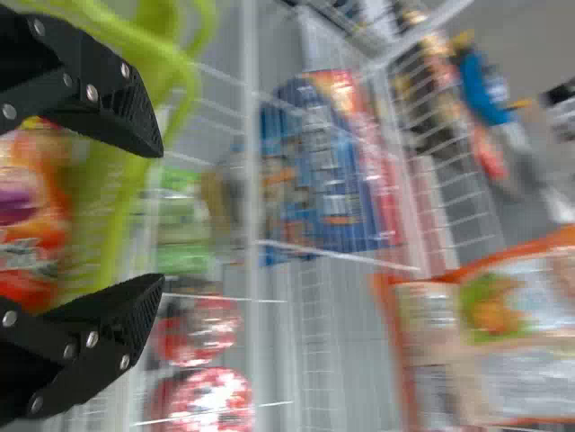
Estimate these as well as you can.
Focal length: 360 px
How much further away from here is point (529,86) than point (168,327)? 1452 mm
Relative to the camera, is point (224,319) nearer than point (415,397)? nope
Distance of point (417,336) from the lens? 330 mm
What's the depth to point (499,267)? 326 mm
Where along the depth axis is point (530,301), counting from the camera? 296 mm
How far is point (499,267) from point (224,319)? 451 mm
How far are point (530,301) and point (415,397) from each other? 133 mm
